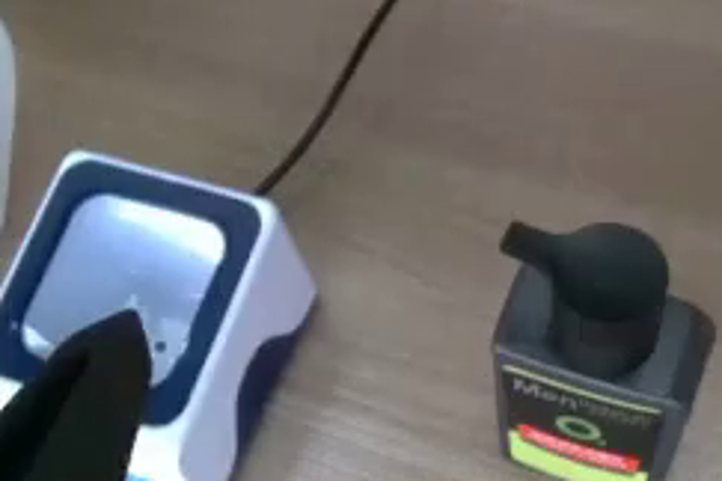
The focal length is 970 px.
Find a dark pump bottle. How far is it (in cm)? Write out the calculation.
Position in the image: (601, 342)
Edge pixels: (493, 349), (703, 369)
Apparent size = √((703 − 493)² + (369 − 349)²) = 211 px
Physical size ≈ 6.4 cm
Distance = focal length × physical size ÷ apparent size = 970 × 6.4 ÷ 211 = 29.4 cm
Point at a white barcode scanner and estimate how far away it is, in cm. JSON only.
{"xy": [150, 241], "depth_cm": 36.1}
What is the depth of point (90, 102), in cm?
47.4
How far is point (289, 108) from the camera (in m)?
0.46
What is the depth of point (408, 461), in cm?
38.5
